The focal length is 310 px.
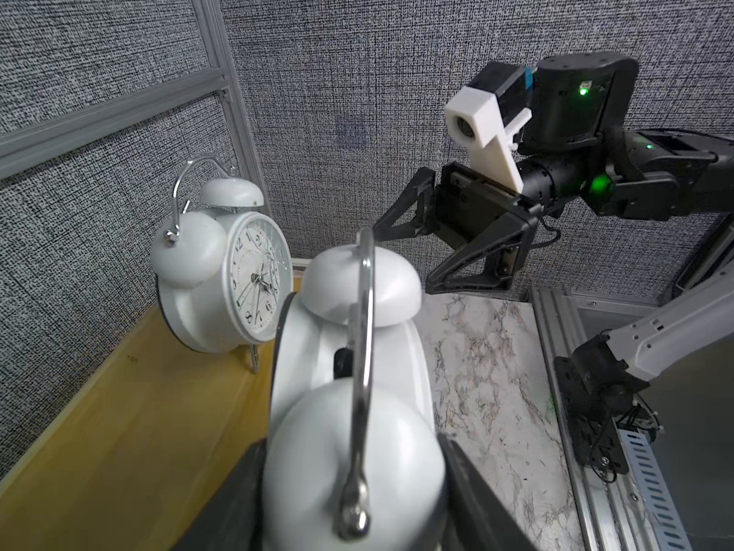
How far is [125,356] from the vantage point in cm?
27.6

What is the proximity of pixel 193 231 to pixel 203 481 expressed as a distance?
15.8cm

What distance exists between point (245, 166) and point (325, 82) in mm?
280

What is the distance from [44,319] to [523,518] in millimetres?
741

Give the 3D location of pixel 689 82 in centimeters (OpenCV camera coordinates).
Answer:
(51.4, -28.9, 53.0)

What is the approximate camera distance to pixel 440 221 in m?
0.32

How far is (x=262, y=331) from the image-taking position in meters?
0.26

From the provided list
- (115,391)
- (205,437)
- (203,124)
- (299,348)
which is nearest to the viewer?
(299,348)

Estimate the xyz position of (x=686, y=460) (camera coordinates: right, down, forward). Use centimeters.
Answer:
(51.0, 27.8, 52.1)

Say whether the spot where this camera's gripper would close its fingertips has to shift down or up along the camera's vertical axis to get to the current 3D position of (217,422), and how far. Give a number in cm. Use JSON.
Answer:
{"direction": "down", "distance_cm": 5.5}

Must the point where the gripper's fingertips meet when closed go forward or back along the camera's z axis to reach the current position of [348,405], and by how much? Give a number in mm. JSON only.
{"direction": "back", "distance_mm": 18}

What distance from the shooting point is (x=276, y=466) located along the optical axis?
0.236 ft

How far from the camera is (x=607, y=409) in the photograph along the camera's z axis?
51.9 cm

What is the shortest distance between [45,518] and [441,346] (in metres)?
0.62

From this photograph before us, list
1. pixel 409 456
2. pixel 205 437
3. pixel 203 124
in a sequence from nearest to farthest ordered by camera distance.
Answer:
pixel 409 456 → pixel 205 437 → pixel 203 124

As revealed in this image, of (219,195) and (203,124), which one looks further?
(203,124)

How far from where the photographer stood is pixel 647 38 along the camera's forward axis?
0.51 metres

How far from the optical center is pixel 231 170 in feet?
2.41

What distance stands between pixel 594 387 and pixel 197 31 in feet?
3.04

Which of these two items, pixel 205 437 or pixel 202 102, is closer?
pixel 205 437

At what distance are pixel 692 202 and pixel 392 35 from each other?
498 millimetres

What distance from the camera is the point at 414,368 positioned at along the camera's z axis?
0.10 meters

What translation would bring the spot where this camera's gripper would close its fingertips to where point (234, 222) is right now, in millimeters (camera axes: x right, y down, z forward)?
(-92, -88, 126)

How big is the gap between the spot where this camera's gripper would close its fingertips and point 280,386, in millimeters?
29

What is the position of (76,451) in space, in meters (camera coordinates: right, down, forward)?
(-0.217, 0.123, 0.214)

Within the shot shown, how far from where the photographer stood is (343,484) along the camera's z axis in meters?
0.07

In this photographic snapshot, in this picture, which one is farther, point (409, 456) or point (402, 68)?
point (402, 68)
